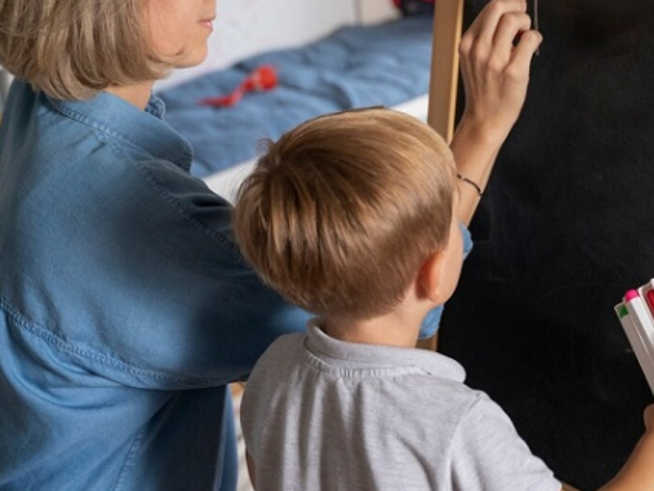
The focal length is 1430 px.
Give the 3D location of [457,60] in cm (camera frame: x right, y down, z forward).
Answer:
(16, -22, 170)

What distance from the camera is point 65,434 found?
4.62ft

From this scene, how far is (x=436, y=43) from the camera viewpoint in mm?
1708

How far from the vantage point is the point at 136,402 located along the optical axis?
1.42 meters

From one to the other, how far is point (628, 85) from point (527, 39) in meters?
0.12

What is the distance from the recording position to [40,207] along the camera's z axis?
1.35 meters

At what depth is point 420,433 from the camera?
117 cm

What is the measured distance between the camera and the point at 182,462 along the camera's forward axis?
1503mm

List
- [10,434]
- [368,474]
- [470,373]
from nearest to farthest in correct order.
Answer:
1. [368,474]
2. [10,434]
3. [470,373]

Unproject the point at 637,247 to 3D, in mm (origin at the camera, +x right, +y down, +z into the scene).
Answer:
(327, 2, 1489)

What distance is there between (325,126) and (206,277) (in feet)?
0.74

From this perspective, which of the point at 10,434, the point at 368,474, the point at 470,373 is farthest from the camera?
the point at 470,373

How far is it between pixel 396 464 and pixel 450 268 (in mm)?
173

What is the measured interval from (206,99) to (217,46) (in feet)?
0.93

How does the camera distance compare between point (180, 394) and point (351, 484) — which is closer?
point (351, 484)

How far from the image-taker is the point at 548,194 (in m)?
1.60

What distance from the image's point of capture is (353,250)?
3.79 feet

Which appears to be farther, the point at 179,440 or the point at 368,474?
the point at 179,440

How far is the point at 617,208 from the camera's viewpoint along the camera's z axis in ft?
4.95

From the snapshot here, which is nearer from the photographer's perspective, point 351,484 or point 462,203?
point 351,484

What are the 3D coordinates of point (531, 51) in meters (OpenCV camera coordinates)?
(0.22, -0.21, 1.52)

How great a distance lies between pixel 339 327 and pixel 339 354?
4 centimetres

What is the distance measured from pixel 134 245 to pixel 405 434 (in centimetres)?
33
